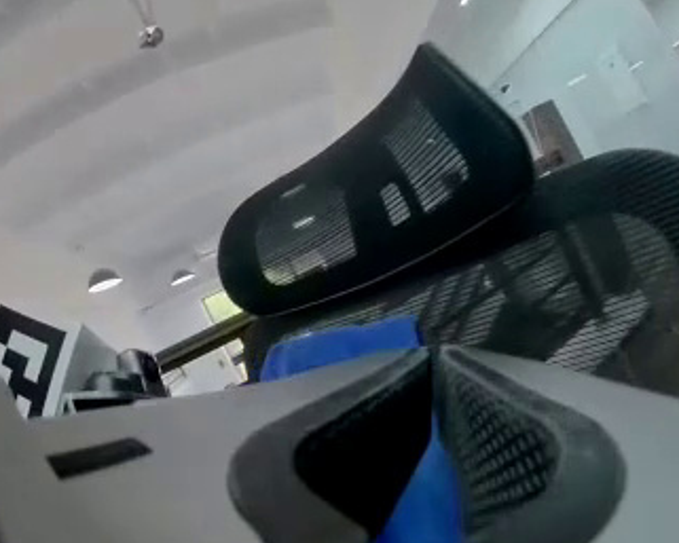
How far into the scene is the cloth located at 345,345, counting from the camera? Roughly is fine.
About 179 mm.
How far into the scene is the spot at pixel 409,277, counting from the camera? Roughly is fine.
About 270 mm.
How far into the scene is the spot at pixel 451,17, counting from the camera? Roughly is fine.
About 1588 mm.
How far into the scene is the spot at pixel 586,17, counting from the camera? Roughly is fine.
About 1799 mm.
How far into the scene is the spot at pixel 206,83, counting from the camera? Roughly is fine.
About 3410 mm.
How far into the scene is the spot at pixel 400,222, counting from the camera? Roughly is fine.
About 253 mm.
What's the depth of the spot at pixel 652,294 in this frame? Roughly is fine.
It's about 144 mm away.
